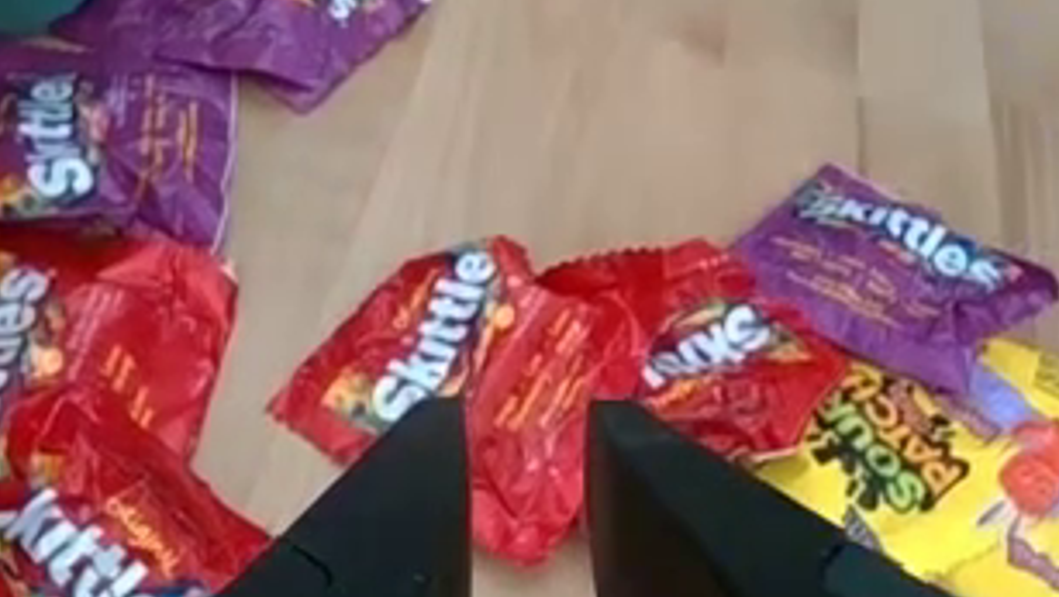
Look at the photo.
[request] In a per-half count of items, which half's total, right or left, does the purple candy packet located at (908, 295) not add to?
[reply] left
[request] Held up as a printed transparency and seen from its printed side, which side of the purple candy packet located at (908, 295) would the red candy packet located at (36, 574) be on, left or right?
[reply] left
